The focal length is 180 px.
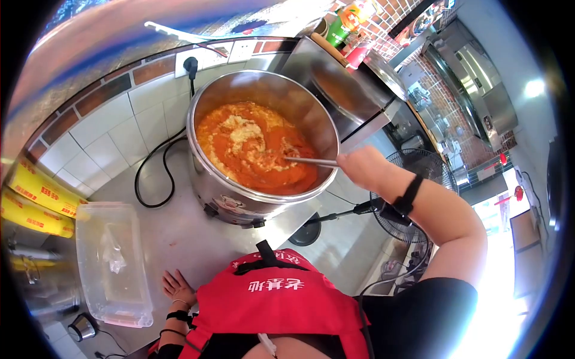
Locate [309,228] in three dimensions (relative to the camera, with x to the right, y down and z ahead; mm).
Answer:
(264, 419, 1630)

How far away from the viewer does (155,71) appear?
32.6 centimetres

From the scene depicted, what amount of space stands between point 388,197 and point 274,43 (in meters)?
0.61

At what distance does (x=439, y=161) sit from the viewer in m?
2.26

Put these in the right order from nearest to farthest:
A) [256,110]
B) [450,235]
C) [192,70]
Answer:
[450,235] → [192,70] → [256,110]

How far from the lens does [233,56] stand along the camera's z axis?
1.520 feet

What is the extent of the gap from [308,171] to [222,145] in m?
0.26

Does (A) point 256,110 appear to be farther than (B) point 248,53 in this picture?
Yes

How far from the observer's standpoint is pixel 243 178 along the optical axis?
19.15 inches

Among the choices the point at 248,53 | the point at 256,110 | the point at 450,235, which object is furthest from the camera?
the point at 256,110

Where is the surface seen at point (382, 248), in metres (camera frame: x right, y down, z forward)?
(1.274, 0.827, 1.958)

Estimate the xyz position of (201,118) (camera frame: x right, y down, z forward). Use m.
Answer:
(-0.247, -0.200, 0.510)

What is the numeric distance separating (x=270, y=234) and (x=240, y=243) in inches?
4.83

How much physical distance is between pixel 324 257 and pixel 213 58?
5.788 feet

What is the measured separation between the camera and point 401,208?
26.8 cm

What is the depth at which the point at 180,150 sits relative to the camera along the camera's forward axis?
0.65 meters

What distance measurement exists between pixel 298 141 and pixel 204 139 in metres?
0.33

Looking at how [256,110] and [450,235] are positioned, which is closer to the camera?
[450,235]

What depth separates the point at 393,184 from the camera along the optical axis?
276 millimetres

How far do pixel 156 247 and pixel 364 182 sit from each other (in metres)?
0.68

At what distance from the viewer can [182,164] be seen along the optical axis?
650 millimetres

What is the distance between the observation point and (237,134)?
0.55 meters
